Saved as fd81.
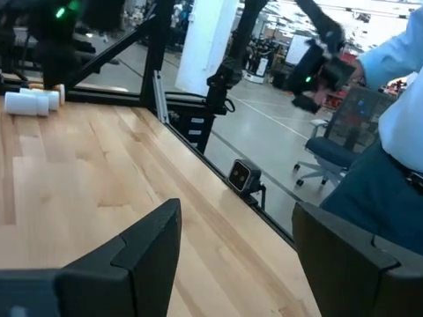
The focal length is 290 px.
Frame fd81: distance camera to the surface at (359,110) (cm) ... 182
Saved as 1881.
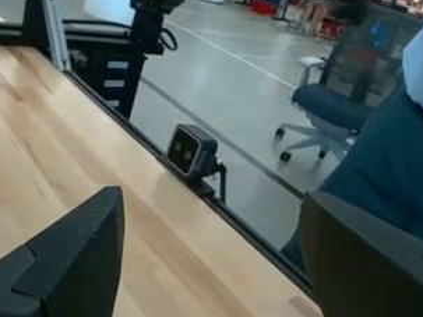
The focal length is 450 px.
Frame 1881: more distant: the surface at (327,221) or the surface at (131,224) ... surface at (131,224)
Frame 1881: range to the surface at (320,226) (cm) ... 10
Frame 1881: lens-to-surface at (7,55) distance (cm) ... 68
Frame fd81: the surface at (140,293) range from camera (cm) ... 6
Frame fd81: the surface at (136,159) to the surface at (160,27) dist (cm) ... 41
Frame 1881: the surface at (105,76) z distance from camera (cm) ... 90
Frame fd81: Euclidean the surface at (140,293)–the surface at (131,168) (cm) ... 43
